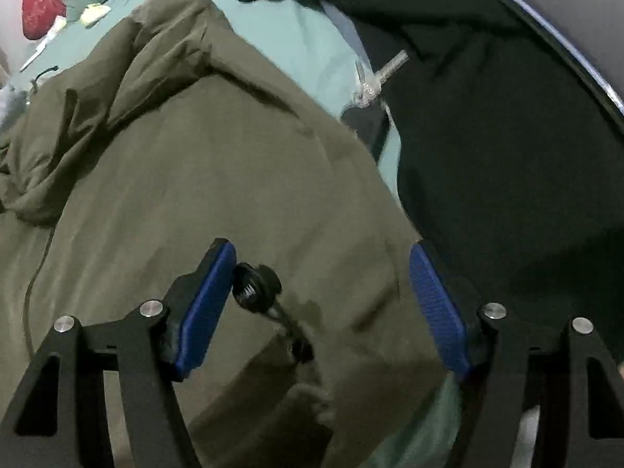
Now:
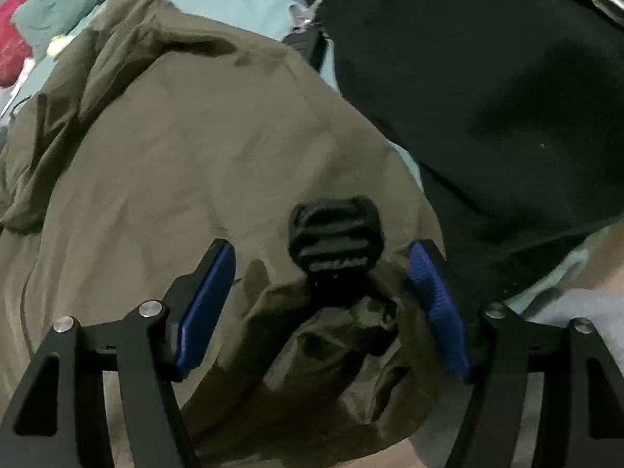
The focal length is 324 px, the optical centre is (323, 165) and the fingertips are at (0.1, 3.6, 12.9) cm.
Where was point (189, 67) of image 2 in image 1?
[234, 102]
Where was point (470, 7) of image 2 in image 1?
[545, 149]
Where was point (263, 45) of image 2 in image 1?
[324, 123]
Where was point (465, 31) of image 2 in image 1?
[534, 175]
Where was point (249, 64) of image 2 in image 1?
[304, 134]
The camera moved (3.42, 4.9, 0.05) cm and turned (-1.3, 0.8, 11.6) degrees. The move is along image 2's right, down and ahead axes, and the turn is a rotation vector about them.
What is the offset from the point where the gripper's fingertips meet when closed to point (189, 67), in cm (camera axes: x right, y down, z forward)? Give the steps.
Same point in image 1: (234, 102)
Lens distortion: too large to triangulate
Estimated depth ≈ 25.5 cm
Right of the camera ≈ -11.6 cm
Down from the camera ≈ -8.5 cm
Offset = (right, down, depth) − fingertips = (-11.6, -8.5, 25.5) − (0.1, 3.6, 12.9) = (-11.7, -12.1, 12.6) cm
Between the fingers? no
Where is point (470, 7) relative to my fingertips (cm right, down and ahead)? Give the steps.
Same point in image 1: (545, 149)
Lens distortion: too large to triangulate
Estimated depth ≈ 14.2 cm
Right of the camera ≈ 7.7 cm
Down from the camera ≈ -8.3 cm
Offset = (right, down, depth) − fingertips = (7.7, -8.3, 14.2) − (0.1, 3.6, 12.9) = (7.6, -11.9, 1.3) cm
Between the fingers? no
